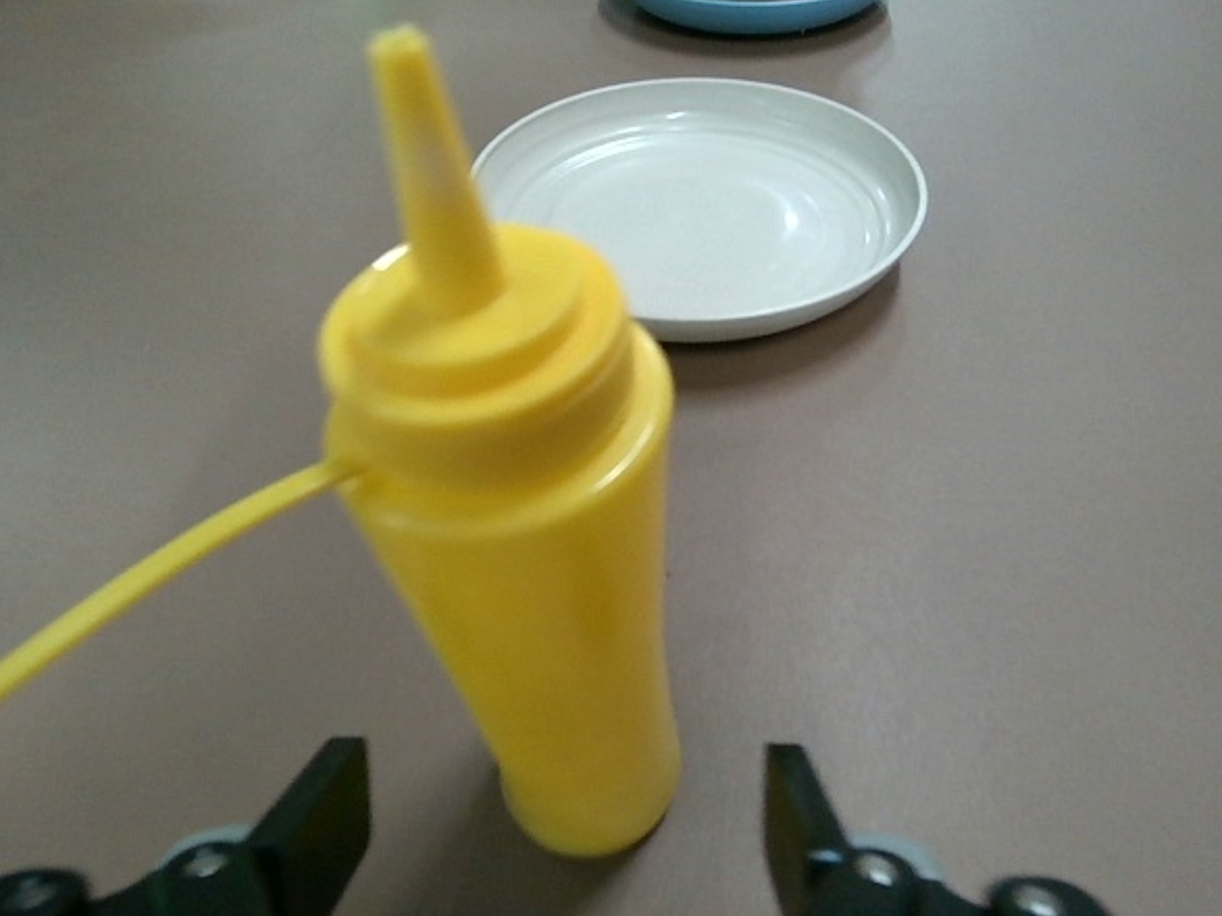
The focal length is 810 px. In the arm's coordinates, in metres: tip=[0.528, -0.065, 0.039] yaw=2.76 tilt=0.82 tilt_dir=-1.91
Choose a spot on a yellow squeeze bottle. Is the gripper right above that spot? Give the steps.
Yellow squeeze bottle: at (502, 411)
Spot straight below the gripper: (572, 770)
Offset right in the image ≈ 0.002 m
Offset up in the image ≈ 0.006 m
Image right, in the arm's axes = (cos(yaw), sin(yaw)) = (cos(2.76), sin(2.76)) = (-0.928, 0.372)
Image up, in the arm's axes = (-sin(yaw), cos(yaw)) = (-0.372, -0.928)
Move = offset right × image right + offset up × image up = 0.002 × (-0.928, 0.372) + 0.006 × (-0.372, -0.928) = (-0.004, -0.005) m
Target = tip + move = (0.528, -0.065) + (-0.004, -0.005) = (0.524, -0.070) m
Length of the move = √((-0.004)² + (-0.005)²) = 0.006 m
Lined up (within 0.02 m)? 0.006 < 0.02, so yes
